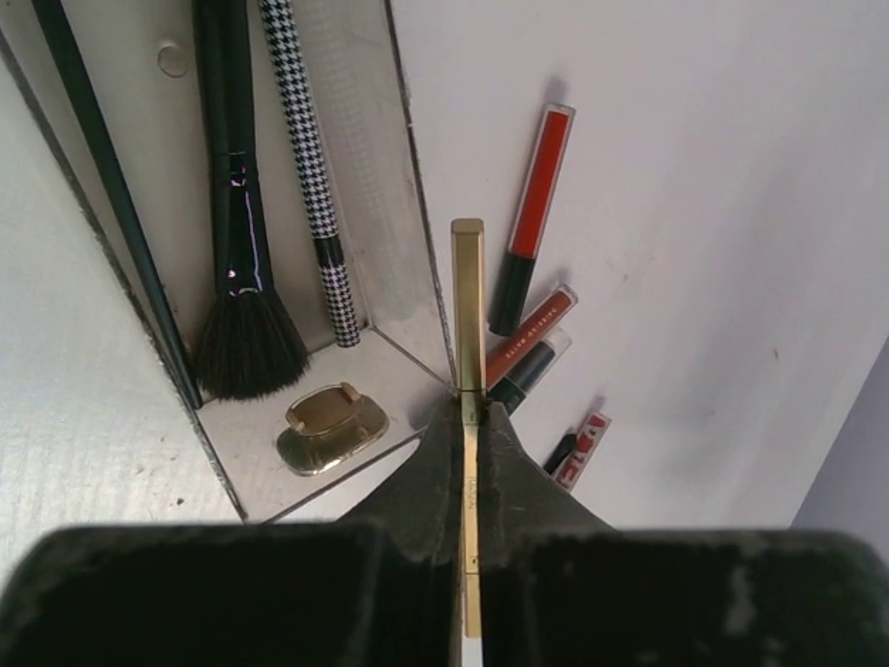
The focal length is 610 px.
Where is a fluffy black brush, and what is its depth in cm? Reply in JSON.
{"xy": [253, 355], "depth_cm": 20.8}
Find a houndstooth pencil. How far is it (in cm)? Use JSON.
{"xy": [350, 332], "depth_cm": 23.5}
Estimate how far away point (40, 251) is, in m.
0.172
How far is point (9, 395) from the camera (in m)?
0.181
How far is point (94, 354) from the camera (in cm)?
19.1
